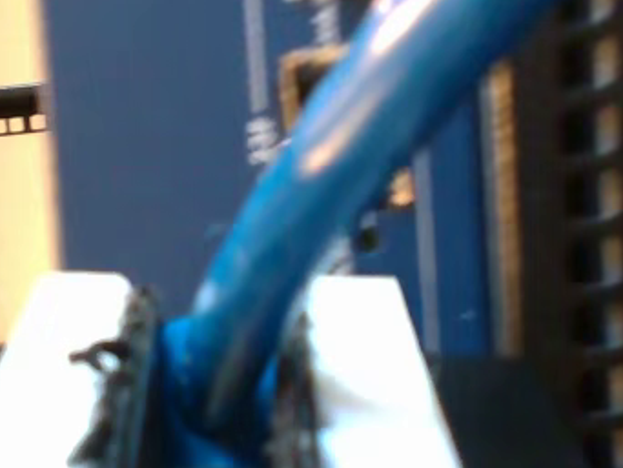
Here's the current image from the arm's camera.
(1) Range to pixel 221,157? Use millimetres. Tell me briefly.
Solution: 115mm.
(2) Which would the camera see as farther away: pixel 337,28 or pixel 356,465? Tell me briefly.
Solution: The more distant is pixel 337,28.
(3) Give the 3D distance separating pixel 356,465 and pixel 447,141. Use millimetres. Tell me briefly.
Solution: Roughly 47mm in a straight line.
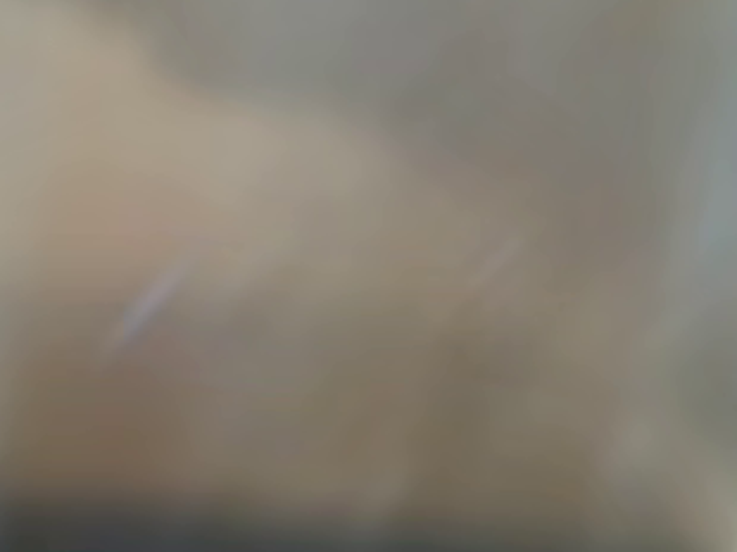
(4) Range to pixel 721,224? Use millimetres. Tell me briefly.
Solution: 316mm.
(5) Give the 3D distance separating pixel 103,415 and pixel 441,477. Use millimetres. Tell me briefly.
Solution: Roughly 77mm in a straight line.
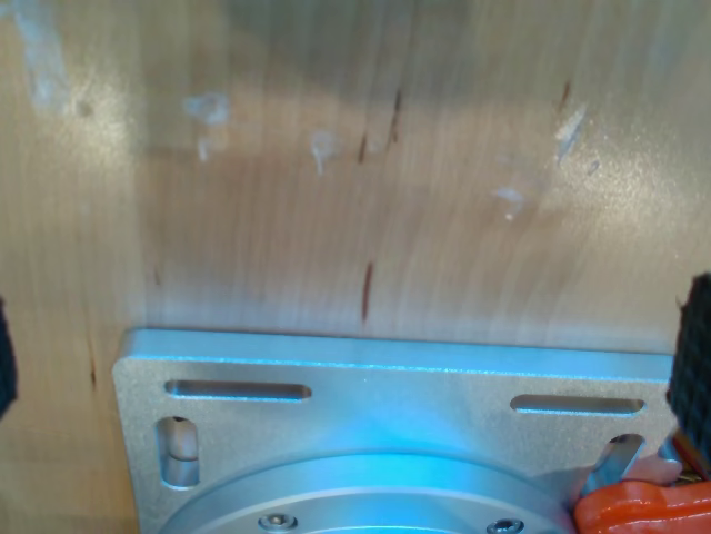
(6) Range to pixel 350,501? Use millimetres. Tell me briefly.
Solution: 171mm.
(7) Give the 3D distance separating pixel 57,216 and pixel 350,501. Use millimetres. Tell me briefly.
Solution: Roughly 96mm in a straight line.
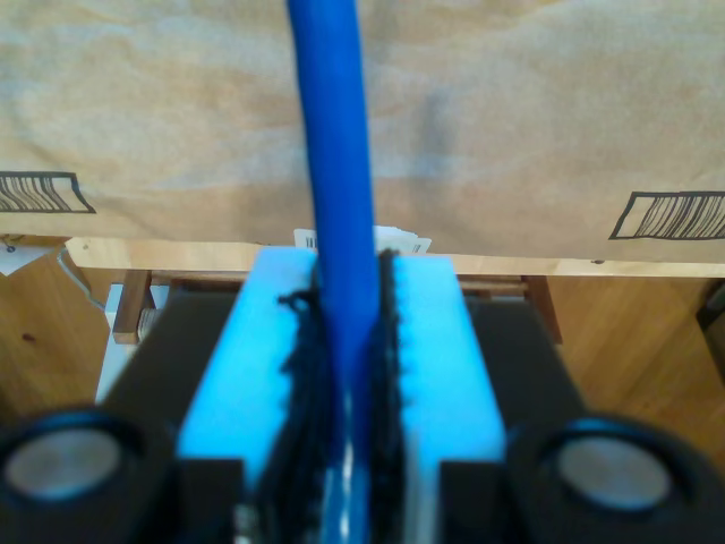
(8) Range to pixel 688,413? Use millimetres. Tell me briefly.
Solution: 2225mm.
(9) Give the 3D distance separating pixel 554,95 and pixel 27,88. Use millimetres. Tell me briefly.
Solution: Roughly 235mm in a straight line.
